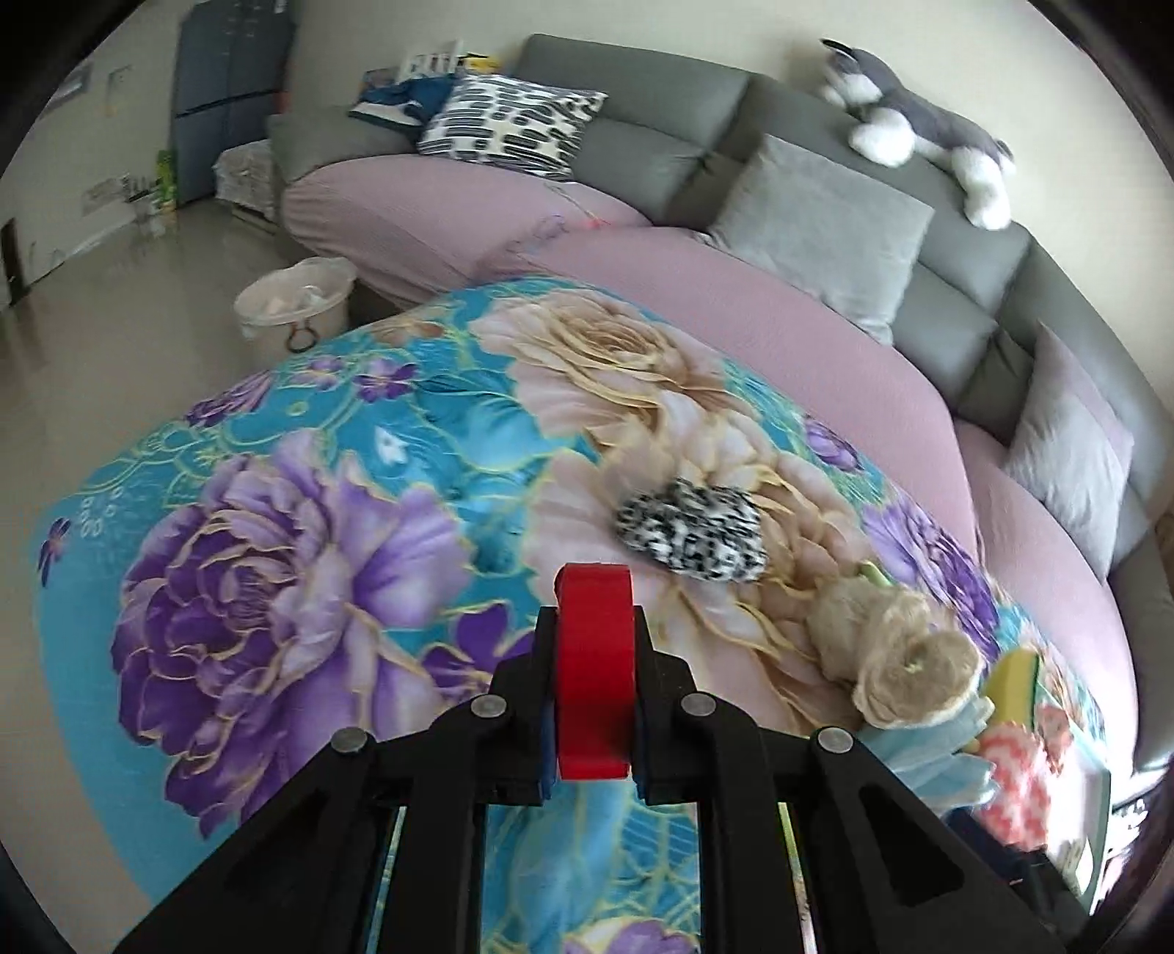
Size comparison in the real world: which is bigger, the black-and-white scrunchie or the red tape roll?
black-and-white scrunchie
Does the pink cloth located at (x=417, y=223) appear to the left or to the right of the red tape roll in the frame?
left
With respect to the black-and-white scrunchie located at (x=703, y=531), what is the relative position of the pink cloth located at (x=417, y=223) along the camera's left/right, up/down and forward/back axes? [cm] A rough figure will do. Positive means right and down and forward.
-34, -48, +38
